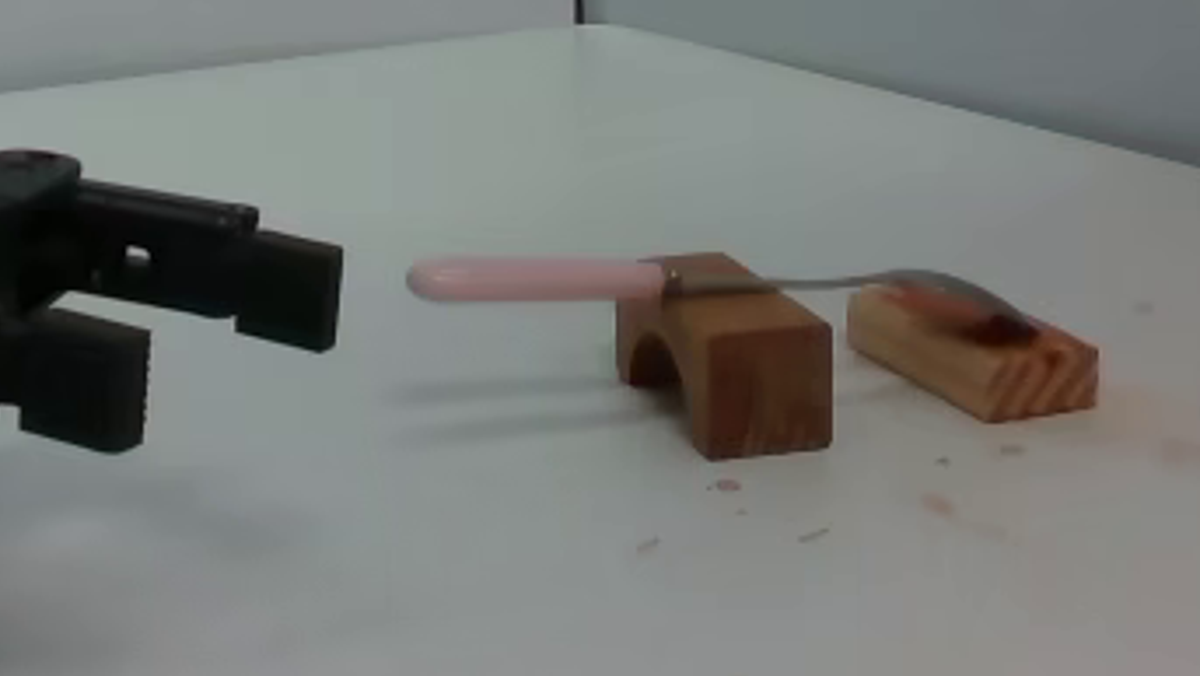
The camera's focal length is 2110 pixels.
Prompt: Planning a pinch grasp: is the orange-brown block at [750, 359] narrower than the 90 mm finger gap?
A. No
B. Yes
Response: B

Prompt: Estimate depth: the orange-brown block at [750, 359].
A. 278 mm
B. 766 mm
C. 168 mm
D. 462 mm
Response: D

